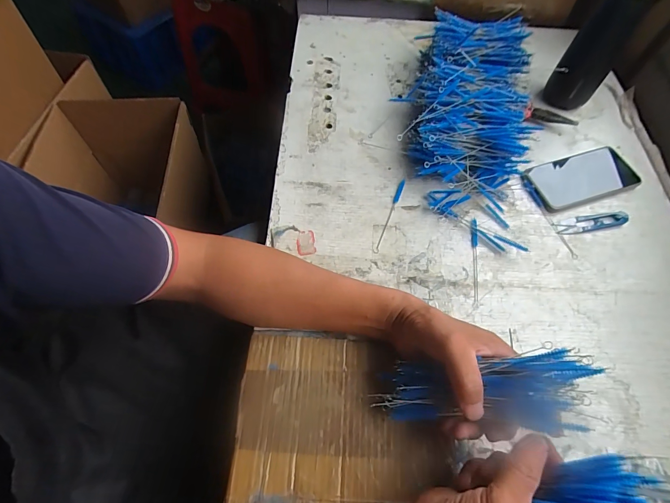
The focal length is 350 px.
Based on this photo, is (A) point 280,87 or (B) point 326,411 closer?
(B) point 326,411

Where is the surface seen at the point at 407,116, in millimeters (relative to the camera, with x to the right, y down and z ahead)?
(116, -214, 558)

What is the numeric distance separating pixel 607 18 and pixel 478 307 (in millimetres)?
446

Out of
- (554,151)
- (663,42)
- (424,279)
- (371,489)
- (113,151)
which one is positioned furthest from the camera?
(113,151)

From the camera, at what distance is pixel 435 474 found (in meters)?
0.333

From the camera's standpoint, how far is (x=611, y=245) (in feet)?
1.572

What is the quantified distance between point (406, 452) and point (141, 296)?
0.968ft

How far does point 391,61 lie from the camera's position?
670mm

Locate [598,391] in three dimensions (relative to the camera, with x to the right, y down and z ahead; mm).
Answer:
(292, 155, 388)

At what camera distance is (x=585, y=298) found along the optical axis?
441 mm

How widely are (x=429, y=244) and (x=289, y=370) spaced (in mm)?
240

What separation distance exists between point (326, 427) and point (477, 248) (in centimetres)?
29.1

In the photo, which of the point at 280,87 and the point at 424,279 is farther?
the point at 280,87

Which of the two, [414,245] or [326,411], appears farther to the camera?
[414,245]

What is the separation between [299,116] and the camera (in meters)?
0.571

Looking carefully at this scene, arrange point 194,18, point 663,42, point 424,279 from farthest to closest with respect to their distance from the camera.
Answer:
1. point 194,18
2. point 663,42
3. point 424,279

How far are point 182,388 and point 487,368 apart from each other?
370mm

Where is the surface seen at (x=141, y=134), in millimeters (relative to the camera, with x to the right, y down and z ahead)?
(-536, -324, 973)

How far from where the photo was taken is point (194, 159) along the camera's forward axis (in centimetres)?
103.3

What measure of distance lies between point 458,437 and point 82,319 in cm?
42.8

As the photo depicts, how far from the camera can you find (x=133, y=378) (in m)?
0.435

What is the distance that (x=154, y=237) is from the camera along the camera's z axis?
333 mm

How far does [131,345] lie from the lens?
17.13 inches
